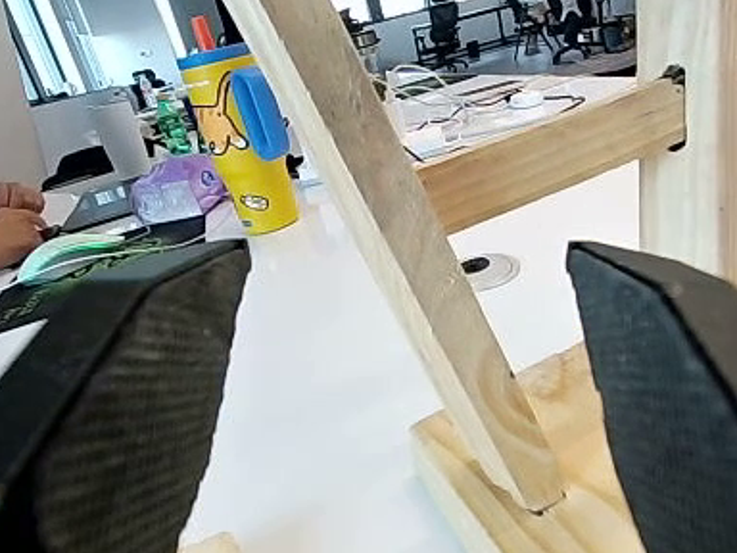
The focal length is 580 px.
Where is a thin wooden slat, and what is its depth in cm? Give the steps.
Position in the image: (484, 181)
Opposite edges: (547, 122), (570, 185)
Size in pixels = √((570 - 547)² + (185 - 122)²) = 67 px
Physical size ≈ 2.3 cm
Depth = focal length · physical size / size in pixels = 580 · 2.3 / 67 = 19.9 cm
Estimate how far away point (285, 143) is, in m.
0.636
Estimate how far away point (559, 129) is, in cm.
19.4
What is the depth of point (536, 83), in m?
1.195
